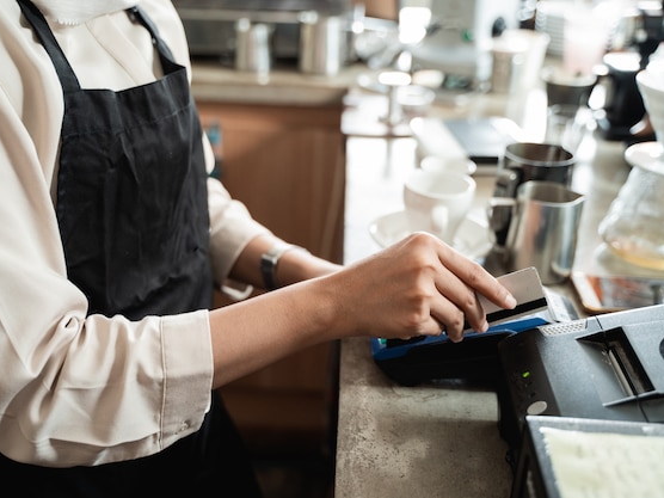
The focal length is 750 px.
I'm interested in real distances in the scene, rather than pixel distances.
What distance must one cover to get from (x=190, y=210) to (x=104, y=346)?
32 centimetres

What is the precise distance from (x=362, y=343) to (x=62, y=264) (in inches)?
14.3

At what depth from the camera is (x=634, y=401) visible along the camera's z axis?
2.13ft

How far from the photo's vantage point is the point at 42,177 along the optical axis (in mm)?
700

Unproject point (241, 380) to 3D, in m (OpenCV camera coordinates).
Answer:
(-0.26, 0.38, 2.15)

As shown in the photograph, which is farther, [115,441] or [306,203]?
[306,203]

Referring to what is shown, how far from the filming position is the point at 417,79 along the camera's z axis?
1979 mm

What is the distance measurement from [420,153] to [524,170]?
37 centimetres

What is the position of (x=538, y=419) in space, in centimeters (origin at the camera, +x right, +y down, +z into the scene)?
(16, 13, 57)

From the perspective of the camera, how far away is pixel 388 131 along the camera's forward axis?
1647 millimetres

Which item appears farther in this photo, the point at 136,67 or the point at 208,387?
the point at 136,67

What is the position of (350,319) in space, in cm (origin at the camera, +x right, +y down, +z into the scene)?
(2, 7, 79)

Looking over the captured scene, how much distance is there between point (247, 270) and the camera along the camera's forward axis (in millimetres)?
1128

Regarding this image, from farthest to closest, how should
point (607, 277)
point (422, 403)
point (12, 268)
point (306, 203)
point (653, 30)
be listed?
point (306, 203), point (653, 30), point (607, 277), point (422, 403), point (12, 268)

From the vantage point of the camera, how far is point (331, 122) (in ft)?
6.61

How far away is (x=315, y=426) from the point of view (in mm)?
2134

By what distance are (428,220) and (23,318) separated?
21.6 inches

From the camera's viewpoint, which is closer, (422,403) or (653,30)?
(422,403)

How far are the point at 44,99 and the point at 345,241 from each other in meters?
0.53

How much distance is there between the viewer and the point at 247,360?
0.79 meters

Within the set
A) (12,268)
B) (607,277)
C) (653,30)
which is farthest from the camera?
(653,30)

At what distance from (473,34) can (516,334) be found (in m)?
1.32

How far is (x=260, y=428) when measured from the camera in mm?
2125
